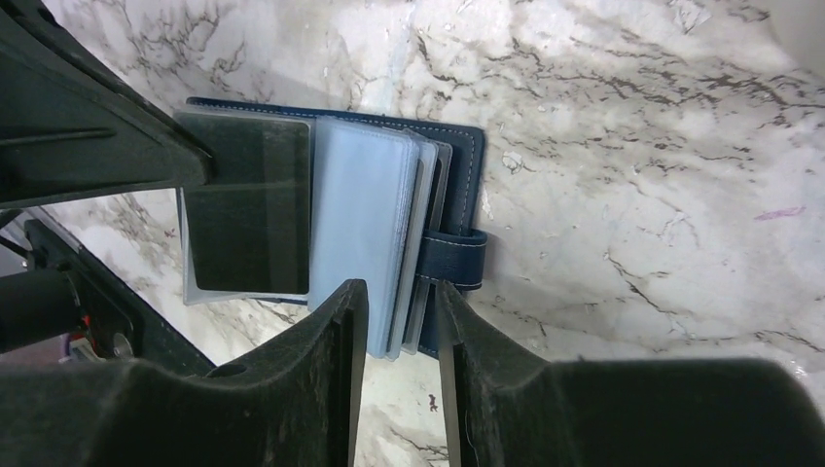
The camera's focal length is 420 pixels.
Input: Which direction, left or right, would the dark grey card near 247,211 need to go to end up on the other side of the wallet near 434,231 as seen by the camera?
(A) left
(B) right
Output: (B) right
Input: An instruction says 'move ___ from the dark grey card near 247,211 to reach the wallet' in the camera's view. Which word would make it wrong, right or left?
(A) right
(B) left
Output: (B) left
